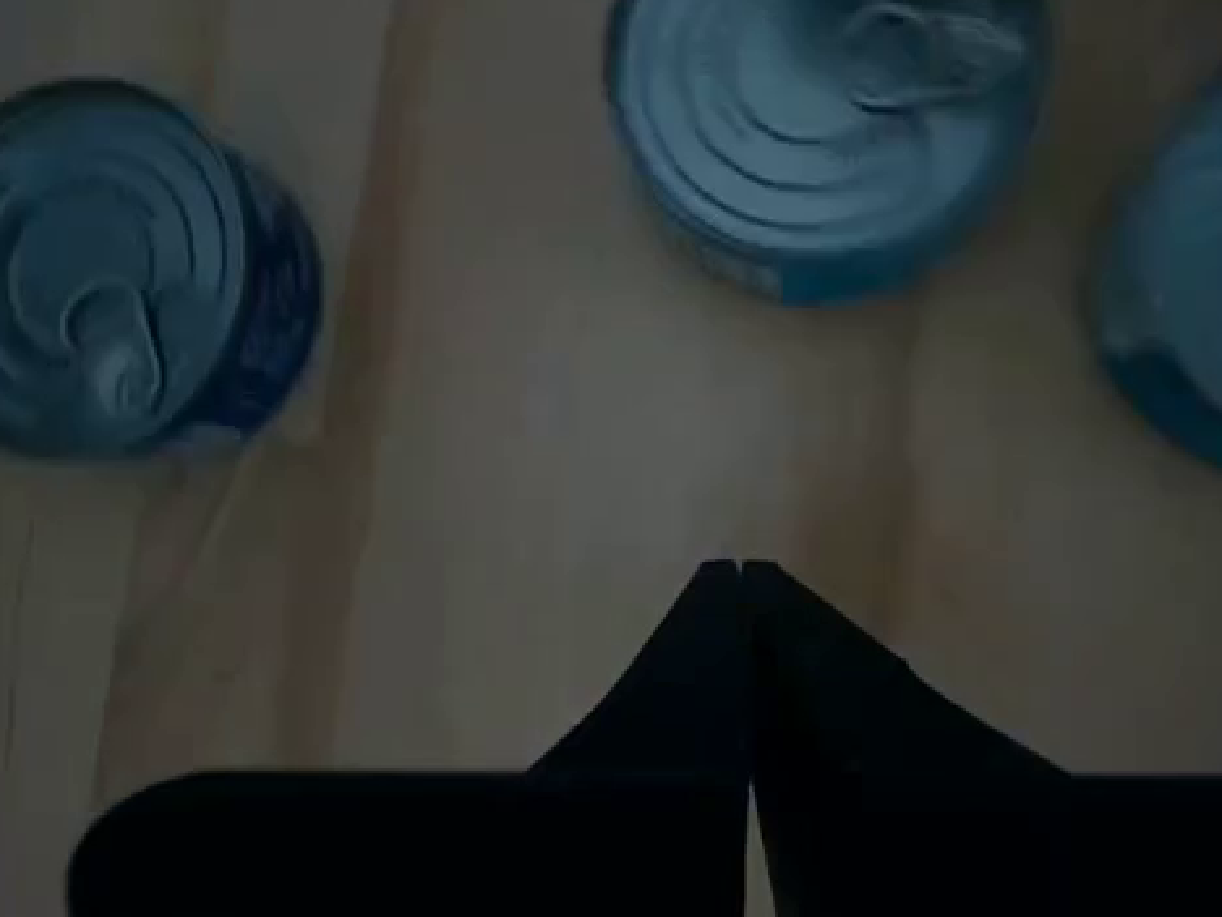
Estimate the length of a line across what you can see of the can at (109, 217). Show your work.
Physical span ≈ 8.1 cm
Edges: (109, 82), (109, 455)
Span in the image = 455 − 82 = 373 px
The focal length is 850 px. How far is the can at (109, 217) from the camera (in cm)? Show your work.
Depth = focal length × physical span ÷ span in the image = 850 × 8.1 ÷ 373 = 18.5 cm
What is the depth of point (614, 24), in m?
0.170
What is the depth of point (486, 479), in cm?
19.7
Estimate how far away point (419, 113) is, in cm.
20.7
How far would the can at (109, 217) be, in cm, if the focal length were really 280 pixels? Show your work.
Depth = focal length × physical span ÷ span in the image = 280 × 8.1 ÷ 373 = 6.1 cm
